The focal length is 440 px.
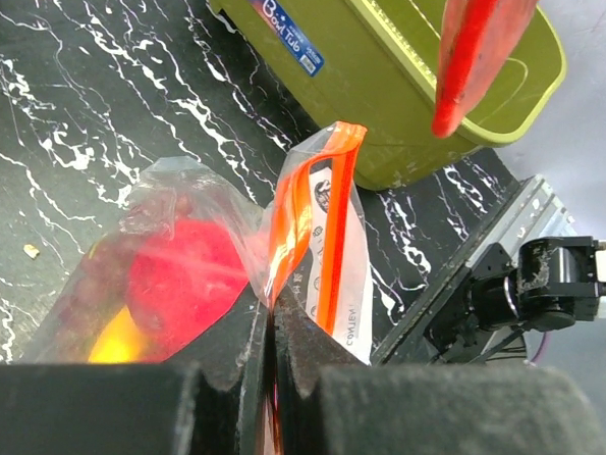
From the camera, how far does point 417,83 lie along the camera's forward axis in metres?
0.37

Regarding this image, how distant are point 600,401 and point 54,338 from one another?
69.0 cm

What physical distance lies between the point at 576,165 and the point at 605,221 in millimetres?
102

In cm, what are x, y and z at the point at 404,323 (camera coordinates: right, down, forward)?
(11.2, 10.7, 49.4)

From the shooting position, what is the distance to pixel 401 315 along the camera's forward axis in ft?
1.63

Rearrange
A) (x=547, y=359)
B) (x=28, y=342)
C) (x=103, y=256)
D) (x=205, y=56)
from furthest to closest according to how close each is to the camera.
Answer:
1. (x=547, y=359)
2. (x=205, y=56)
3. (x=103, y=256)
4. (x=28, y=342)

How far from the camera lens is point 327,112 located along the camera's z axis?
466mm

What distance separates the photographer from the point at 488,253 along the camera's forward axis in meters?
0.60

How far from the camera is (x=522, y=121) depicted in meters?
0.42

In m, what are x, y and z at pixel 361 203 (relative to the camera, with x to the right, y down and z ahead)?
(0.067, -0.028, 0.521)

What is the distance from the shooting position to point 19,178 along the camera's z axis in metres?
0.34

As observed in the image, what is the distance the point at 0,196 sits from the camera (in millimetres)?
329

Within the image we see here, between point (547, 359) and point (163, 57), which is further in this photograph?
point (547, 359)

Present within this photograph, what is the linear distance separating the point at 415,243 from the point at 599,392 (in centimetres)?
36.0

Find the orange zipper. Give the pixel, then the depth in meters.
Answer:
(301, 219), 0.126 meters

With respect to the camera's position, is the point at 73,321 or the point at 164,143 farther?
the point at 164,143

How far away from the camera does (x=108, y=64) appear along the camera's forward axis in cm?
41.4

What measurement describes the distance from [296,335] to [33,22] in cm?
43.9
